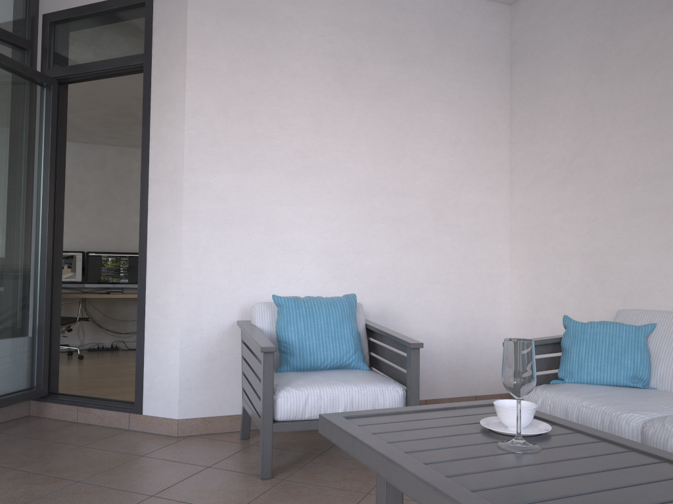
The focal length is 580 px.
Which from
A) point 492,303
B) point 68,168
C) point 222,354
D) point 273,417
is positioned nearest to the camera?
point 273,417

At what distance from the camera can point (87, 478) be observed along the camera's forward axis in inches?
102

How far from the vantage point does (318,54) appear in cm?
366

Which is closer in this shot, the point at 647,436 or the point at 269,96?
the point at 647,436

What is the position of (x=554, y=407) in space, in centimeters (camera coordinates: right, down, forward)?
(98, 70, 262)

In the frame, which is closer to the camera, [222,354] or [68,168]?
[222,354]

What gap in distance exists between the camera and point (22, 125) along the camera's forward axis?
3.50m

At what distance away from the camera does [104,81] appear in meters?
5.12

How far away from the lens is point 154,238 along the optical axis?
3382mm

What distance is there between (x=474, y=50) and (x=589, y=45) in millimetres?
821

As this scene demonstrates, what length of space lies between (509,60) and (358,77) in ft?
4.04

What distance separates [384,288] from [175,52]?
191cm

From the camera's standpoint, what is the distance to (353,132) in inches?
147

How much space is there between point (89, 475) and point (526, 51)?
12.2 feet

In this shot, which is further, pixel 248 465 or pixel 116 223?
pixel 116 223

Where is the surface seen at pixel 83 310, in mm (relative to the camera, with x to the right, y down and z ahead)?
(-3272, 751, 7527)

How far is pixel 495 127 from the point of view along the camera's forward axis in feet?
13.6

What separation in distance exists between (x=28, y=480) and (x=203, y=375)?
1.02 meters

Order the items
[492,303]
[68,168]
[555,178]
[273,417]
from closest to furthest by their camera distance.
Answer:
[273,417]
[555,178]
[492,303]
[68,168]

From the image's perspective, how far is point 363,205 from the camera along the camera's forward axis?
3.74 m

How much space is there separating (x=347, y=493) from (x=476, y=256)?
6.90ft

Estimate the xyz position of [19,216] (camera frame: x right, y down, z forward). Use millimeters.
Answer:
(-1893, -214, 3480)

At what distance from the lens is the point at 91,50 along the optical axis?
3.66 metres
